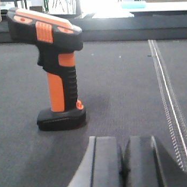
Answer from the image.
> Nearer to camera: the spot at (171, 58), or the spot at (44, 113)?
the spot at (44, 113)
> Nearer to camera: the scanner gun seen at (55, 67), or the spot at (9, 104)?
the scanner gun seen at (55, 67)
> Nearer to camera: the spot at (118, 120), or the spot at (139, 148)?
the spot at (139, 148)
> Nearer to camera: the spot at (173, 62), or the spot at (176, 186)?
the spot at (176, 186)
